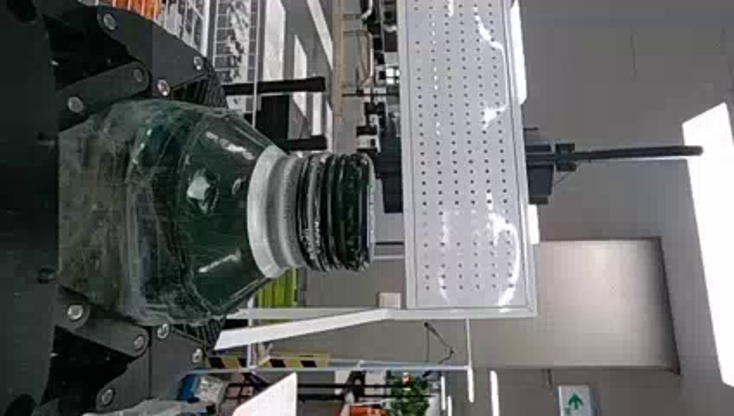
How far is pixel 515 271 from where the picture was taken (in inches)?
21.56

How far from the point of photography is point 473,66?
2.015ft

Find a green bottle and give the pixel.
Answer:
(203, 208)

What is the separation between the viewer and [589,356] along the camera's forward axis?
1.996 metres

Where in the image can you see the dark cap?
[338, 212]

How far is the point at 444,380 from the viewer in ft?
8.283

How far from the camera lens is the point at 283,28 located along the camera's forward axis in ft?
13.050

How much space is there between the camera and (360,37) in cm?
777.5

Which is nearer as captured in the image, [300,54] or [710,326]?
[710,326]

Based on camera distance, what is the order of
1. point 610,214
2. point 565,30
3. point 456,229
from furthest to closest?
point 565,30, point 610,214, point 456,229

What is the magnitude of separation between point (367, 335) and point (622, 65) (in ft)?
7.935

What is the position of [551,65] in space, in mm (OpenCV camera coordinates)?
(1261, -997, 2634)

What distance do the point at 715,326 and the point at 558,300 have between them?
25.72 inches

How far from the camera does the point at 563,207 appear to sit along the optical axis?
2430 millimetres

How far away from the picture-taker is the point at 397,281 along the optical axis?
214.3 cm

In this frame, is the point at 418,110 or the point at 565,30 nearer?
the point at 418,110

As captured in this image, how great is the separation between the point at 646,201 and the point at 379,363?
187.4 cm

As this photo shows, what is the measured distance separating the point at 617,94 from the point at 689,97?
0.409m

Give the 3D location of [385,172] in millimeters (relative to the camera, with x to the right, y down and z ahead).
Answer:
(50, -136, 1519)
